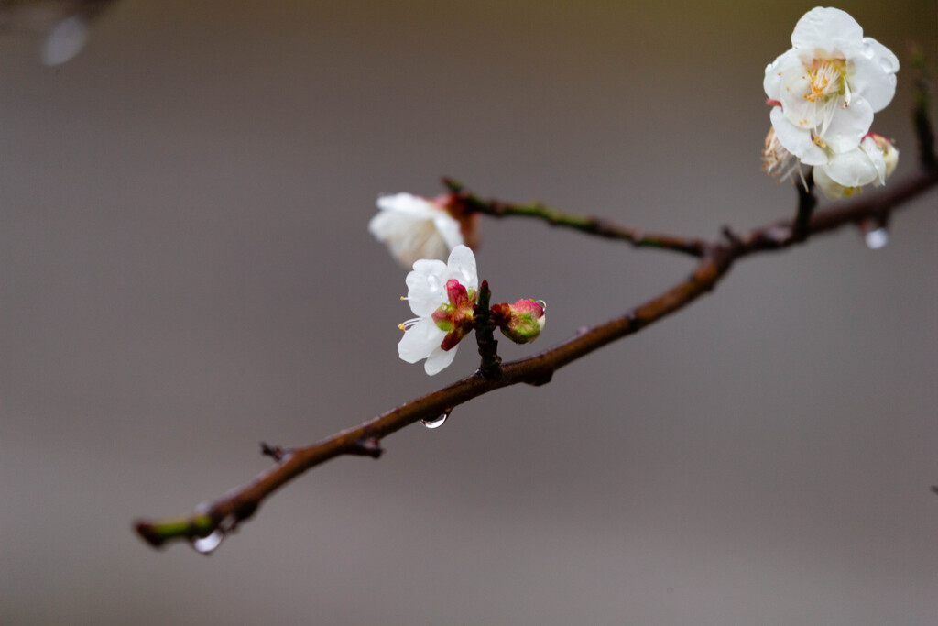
Give the true size of the green stem segment at (485, 335) along its longest axis. I need it in cm. Return JSON.
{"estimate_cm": 1.6}

How long do you think the plum blossom cluster at (830, 104) is? I need it in cm. Return JSON.
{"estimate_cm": 3.3}

Can the hand, opened 5.3 cm, get around the plum blossom cluster at (830, 104)? Return JSON.
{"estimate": true}

